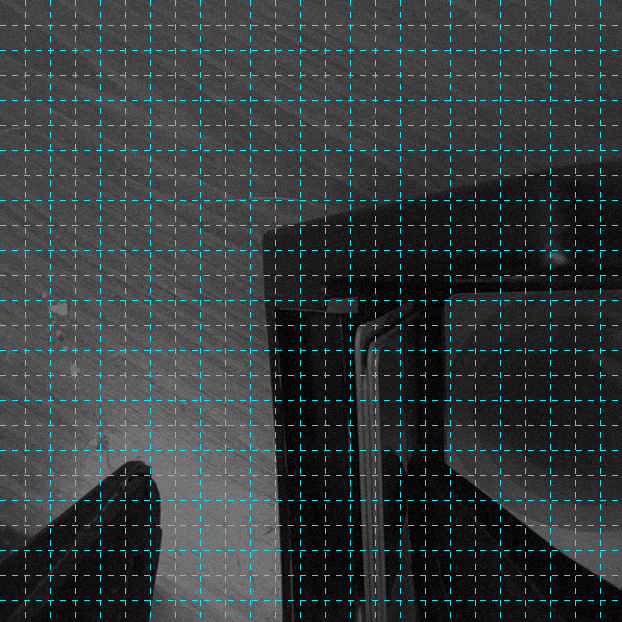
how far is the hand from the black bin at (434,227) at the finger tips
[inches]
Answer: 2.3 in
